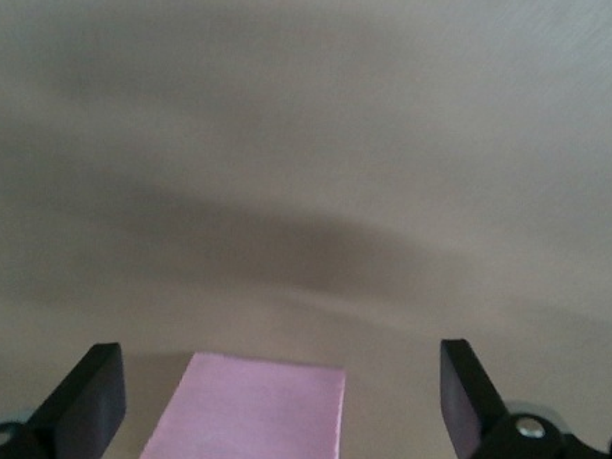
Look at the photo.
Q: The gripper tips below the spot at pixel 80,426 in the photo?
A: No.
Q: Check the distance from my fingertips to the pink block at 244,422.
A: 5.1 cm from the fingertips.
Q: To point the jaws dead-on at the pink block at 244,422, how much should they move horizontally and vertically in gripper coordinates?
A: Go 1.6 cm to the left and 4.1 cm down.
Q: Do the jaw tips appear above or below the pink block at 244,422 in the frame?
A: In the frame, the jaw tips are above the pink block at 244,422.
